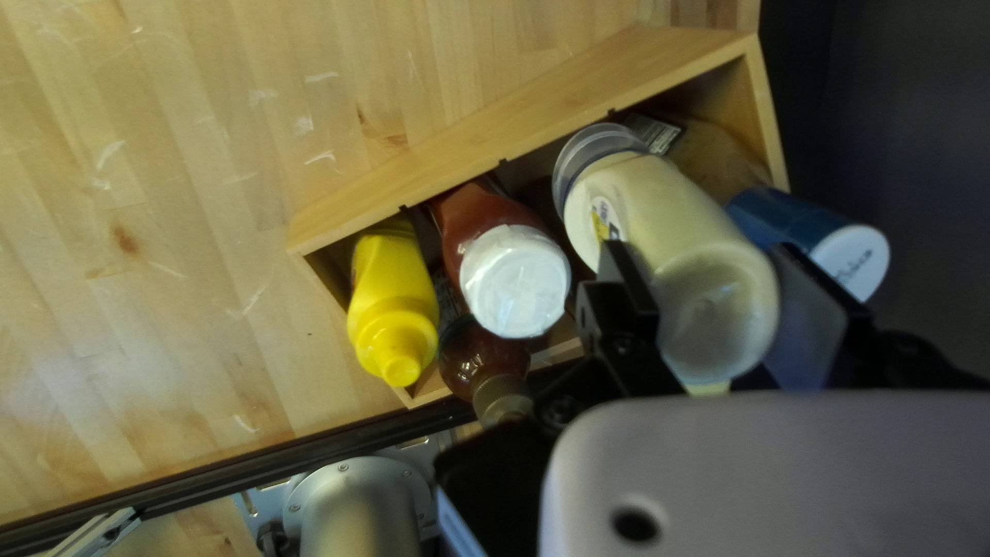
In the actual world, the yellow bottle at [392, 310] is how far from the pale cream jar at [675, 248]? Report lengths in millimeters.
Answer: The distance is about 152 mm.
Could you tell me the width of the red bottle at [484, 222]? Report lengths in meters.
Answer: About 0.050 m.
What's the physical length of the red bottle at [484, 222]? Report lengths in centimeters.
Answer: Somewhere around 9.0 cm.
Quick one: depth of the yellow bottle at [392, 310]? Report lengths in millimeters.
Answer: Approximately 261 mm.
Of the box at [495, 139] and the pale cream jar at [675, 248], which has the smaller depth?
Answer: The pale cream jar is nearer the lens.
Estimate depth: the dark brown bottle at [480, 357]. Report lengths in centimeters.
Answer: Looks like 30.5 cm.
